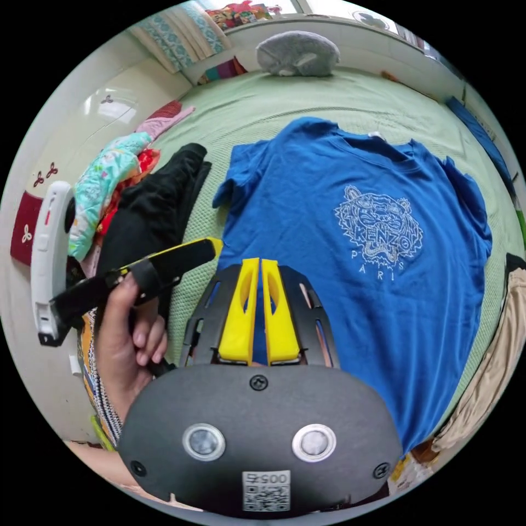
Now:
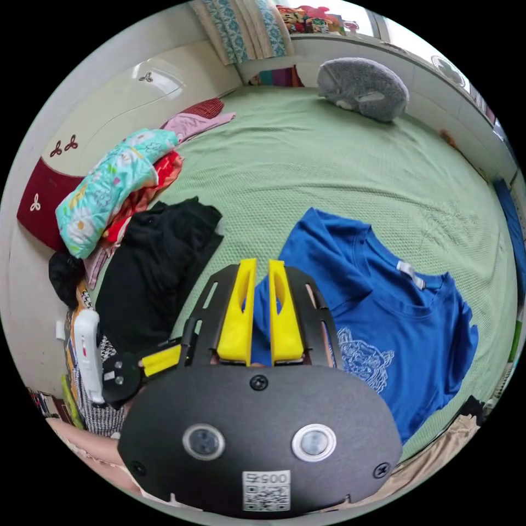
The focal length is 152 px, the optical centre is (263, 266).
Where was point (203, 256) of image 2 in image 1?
[198, 181]
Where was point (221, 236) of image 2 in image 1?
[211, 165]
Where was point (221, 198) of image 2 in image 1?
hidden
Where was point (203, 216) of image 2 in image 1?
[192, 150]
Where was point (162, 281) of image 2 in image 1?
[162, 197]
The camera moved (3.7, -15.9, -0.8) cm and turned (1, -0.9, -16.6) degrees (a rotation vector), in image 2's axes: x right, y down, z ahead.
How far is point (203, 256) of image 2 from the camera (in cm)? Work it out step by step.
Match in image 1: (198, 181)
Lens distortion: too large to triangulate
Depth by eye ≈ 25.2 cm
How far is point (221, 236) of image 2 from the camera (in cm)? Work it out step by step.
Match in image 1: (211, 165)
Lens distortion: too large to triangulate
Depth by eye ≈ 26.2 cm
